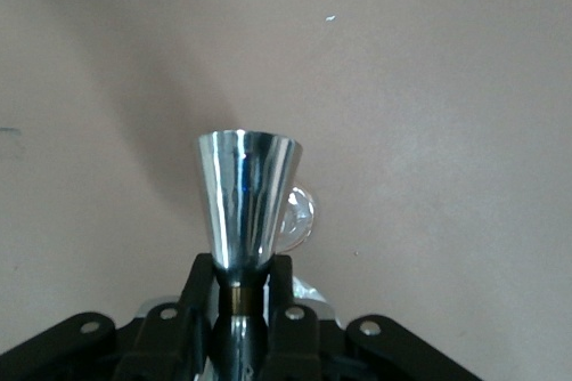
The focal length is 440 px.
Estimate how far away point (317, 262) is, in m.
0.35
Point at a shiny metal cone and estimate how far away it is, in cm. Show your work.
Position in the image: (247, 167)
Edge pixels: (249, 131), (249, 285)
Span in pixels = 285 - 131 = 154 px
Actual span ≈ 5.1 cm
Distance from the camera = focal length * actual span / span in pixels = 440 * 5.1 / 154 = 14.6 cm
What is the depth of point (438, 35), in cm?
29.8
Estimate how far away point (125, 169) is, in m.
0.33
